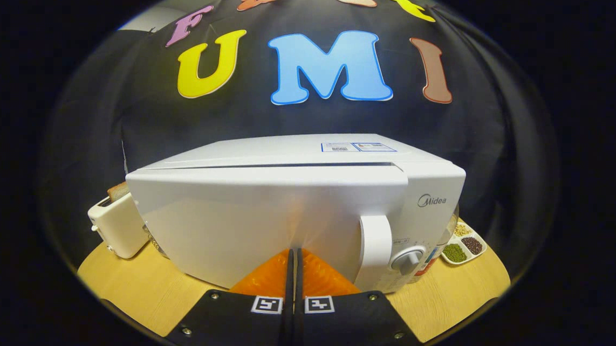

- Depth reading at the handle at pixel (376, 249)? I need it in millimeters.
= 103
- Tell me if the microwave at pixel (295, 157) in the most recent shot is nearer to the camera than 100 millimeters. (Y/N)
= N.
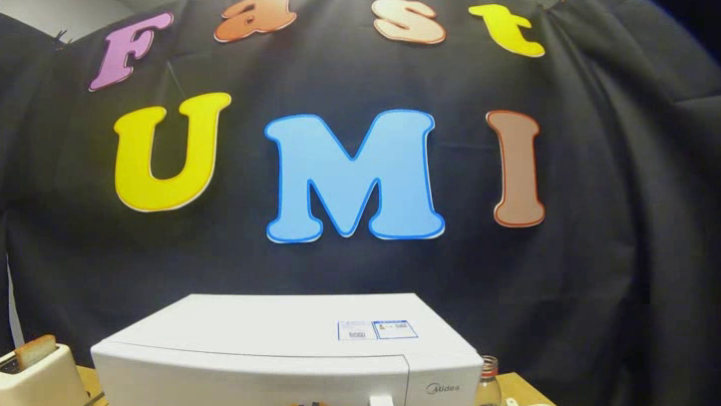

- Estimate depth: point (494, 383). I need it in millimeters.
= 283
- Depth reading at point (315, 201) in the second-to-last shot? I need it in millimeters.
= 121
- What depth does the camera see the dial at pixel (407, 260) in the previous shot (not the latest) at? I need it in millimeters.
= 141
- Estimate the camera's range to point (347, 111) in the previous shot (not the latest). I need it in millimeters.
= 460
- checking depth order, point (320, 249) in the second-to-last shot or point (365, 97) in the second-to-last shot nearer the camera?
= point (320, 249) in the second-to-last shot
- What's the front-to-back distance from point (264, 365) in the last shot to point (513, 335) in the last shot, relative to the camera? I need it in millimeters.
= 383
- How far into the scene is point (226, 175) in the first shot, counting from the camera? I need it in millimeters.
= 124
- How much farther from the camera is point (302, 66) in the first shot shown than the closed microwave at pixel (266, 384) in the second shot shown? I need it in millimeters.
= 204
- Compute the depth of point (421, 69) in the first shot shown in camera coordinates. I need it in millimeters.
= 371
